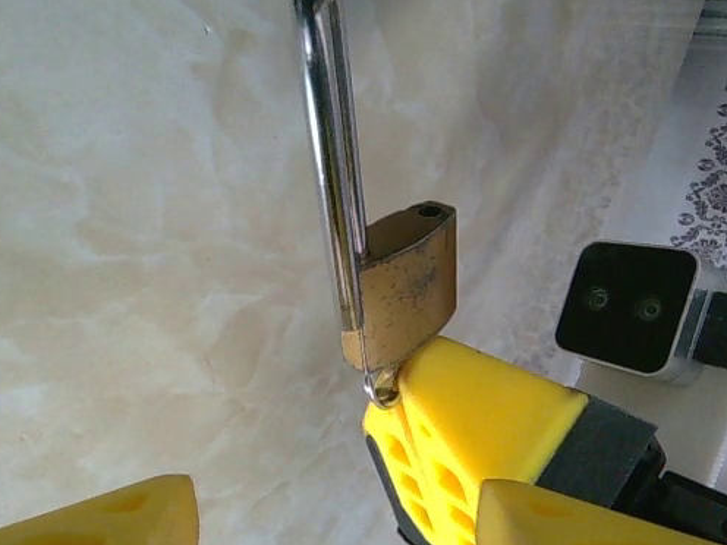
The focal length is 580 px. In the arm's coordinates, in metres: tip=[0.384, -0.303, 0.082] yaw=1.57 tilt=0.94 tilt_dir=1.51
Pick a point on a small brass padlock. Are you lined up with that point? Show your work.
Small brass padlock: pixel (408, 265)
Spot straight below the gripper: (99, 362)
Gap right in the image ≈ 0.039 m
Gap up in the image ≈ 0.025 m
Image right, in the arm's axes = (cos(yaw), sin(yaw)) = (cos(1.57), sin(1.57)) = (0.001, 1.000)
Image up, in the arm's axes = (-sin(yaw), cos(yaw)) = (-1.000, 0.001)
Move = gap right × image right + gap up × image up = 0.039 × (0.001, 1.000) + 0.025 × (-1.000, 0.001) = (-0.025, 0.039) m
Goal = tip + move = (0.384, -0.303) + (-0.025, 0.039) = (0.359, -0.264) m
Length of the move = √((-0.025)² + 0.039²) = 0.046 m
Lined up (within 0.02 m)? 0.046 ≥ 0.02, so no
